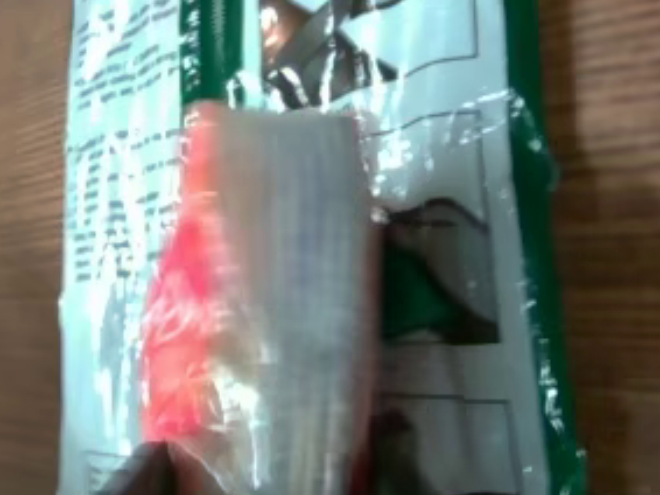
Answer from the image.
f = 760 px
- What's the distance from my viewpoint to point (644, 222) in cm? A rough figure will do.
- 12 cm.
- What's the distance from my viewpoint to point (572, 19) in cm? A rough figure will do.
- 13 cm.
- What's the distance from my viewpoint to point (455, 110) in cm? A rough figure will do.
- 13 cm.
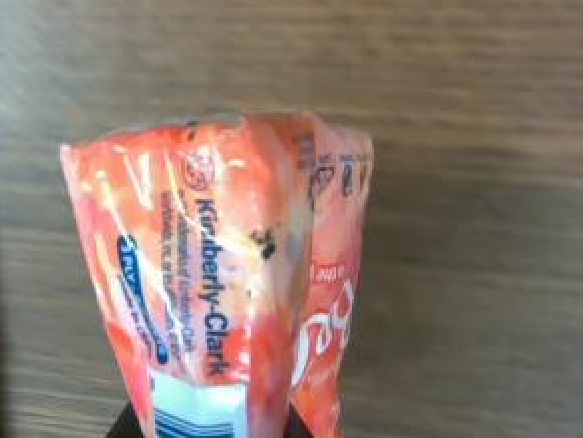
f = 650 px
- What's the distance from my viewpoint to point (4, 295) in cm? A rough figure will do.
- 15 cm.
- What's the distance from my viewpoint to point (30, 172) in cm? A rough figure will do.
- 14 cm.
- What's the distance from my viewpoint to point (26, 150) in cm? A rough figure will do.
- 14 cm.
